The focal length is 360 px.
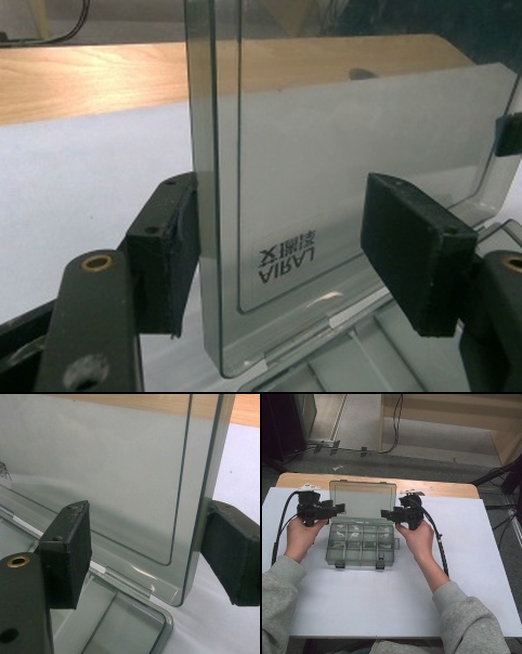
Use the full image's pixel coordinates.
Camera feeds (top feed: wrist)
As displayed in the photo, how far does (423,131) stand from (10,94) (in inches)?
10.08

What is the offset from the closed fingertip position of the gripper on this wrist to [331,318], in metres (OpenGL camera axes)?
(0.022, -0.045, -0.025)

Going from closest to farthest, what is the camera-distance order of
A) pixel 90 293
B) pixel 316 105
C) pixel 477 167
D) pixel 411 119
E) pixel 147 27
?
1. pixel 90 293
2. pixel 316 105
3. pixel 411 119
4. pixel 477 167
5. pixel 147 27

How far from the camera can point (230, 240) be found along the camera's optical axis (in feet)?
0.310

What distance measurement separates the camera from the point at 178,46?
0.325m

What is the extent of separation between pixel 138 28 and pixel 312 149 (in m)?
1.579

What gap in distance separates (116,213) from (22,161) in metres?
0.058

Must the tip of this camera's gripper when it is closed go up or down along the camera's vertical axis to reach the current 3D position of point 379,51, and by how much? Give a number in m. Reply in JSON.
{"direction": "up", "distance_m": 0.049}

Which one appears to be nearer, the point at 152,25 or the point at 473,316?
the point at 473,316

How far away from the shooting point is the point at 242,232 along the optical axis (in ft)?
0.315

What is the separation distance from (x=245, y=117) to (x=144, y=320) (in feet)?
0.174

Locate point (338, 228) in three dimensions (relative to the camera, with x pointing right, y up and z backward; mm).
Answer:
(29, -12, -135)

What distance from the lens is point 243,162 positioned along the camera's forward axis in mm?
90

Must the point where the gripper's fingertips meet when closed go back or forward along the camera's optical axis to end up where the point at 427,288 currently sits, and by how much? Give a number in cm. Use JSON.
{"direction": "back", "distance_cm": 3.6}

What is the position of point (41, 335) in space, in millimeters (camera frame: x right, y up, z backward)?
(-42, -26, -65)

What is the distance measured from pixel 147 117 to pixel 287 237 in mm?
156

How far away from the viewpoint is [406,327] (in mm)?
194

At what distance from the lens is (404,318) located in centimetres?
19.7

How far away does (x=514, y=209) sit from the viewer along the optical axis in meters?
0.297

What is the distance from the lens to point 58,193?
6.95 inches

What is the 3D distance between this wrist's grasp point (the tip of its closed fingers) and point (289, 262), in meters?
0.021

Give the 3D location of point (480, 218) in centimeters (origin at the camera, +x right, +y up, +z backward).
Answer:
(13.3, -1.3, -21.9)

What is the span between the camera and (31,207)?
0.550ft

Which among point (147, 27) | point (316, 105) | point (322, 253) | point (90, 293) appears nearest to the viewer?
point (90, 293)

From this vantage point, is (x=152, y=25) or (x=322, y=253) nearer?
(x=322, y=253)

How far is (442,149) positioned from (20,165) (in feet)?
0.712

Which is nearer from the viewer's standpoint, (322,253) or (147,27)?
(322,253)
